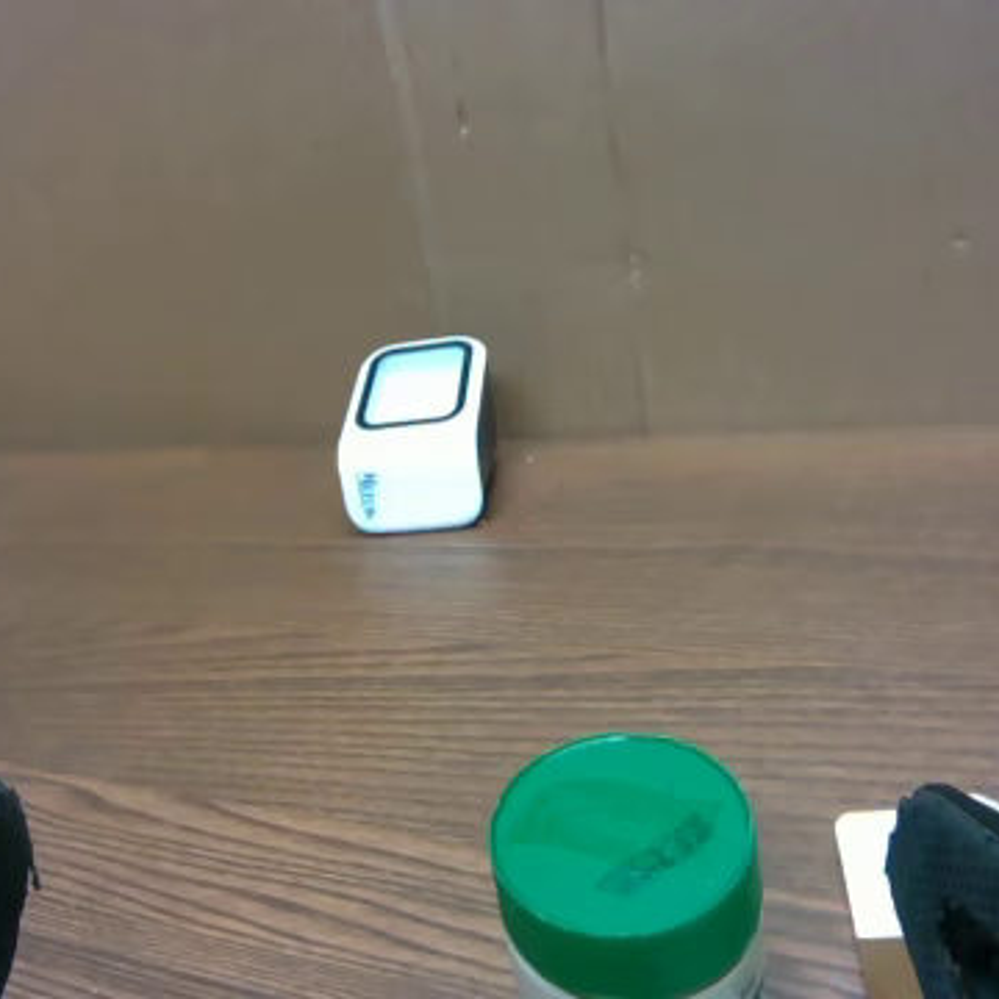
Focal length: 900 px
**Question:** 20 centimetres forward along the gripper axis — would that still leave it short of the jar? True or false?
**Answer:** false

**Question:** Should you shift left or right to be lined up with the jar?
**Answer:** right

**Question:** Give the vertical distance between the gripper's pointing direction and the jar in the hand-mounted camera view. [centimeters] Digits only. Count up as positive.
**Answer:** -9.6

